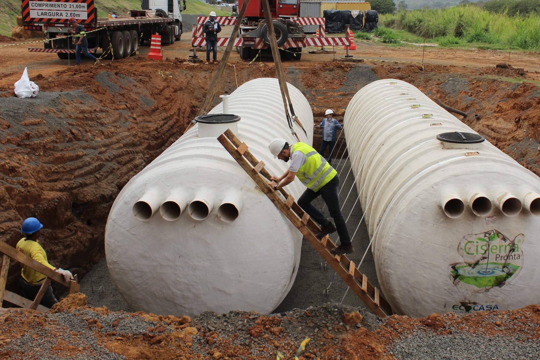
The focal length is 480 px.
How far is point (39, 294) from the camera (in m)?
5.156
